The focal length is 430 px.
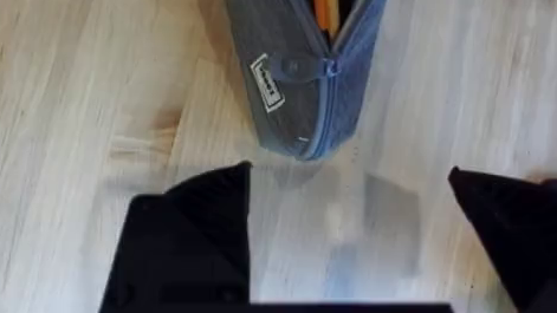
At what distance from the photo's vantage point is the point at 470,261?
1.124 feet

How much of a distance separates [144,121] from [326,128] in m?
0.145

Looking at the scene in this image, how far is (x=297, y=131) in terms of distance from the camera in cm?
28.7

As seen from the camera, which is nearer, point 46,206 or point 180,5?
point 46,206

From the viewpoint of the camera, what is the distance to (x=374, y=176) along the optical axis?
0.343 meters

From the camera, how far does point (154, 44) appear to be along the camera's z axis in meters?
0.338

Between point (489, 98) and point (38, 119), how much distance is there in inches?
14.09

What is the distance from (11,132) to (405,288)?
0.324 meters

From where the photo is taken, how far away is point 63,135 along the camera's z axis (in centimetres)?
32.3

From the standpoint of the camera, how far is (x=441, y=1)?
36.6 cm

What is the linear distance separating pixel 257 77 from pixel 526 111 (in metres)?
0.224

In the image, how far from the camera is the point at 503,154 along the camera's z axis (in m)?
0.356

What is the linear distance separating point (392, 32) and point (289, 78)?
13.0 centimetres

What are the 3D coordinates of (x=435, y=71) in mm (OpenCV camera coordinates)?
(127, -69, 358)

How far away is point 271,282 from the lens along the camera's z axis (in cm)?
32.5

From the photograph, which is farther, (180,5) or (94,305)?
(180,5)

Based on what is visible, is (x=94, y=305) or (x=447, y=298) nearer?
(x=94, y=305)

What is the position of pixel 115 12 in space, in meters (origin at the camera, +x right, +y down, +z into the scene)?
(-0.131, -0.116, 0.338)

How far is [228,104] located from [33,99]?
151 mm

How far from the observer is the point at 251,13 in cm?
29.9

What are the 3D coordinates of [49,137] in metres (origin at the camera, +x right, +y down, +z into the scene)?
(-0.176, -0.015, 0.321)
